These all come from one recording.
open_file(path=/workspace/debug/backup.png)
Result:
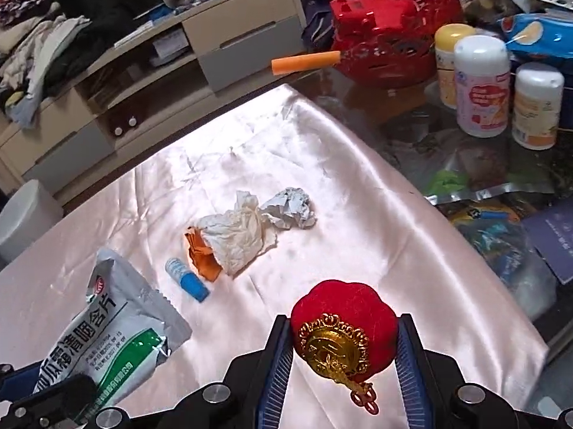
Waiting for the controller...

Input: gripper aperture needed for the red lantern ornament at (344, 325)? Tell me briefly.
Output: About 4 cm across.
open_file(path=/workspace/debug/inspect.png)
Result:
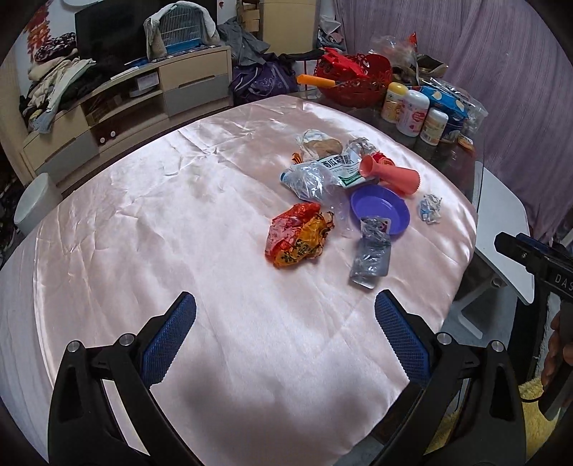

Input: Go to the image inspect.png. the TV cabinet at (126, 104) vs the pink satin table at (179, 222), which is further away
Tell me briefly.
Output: That would be the TV cabinet.
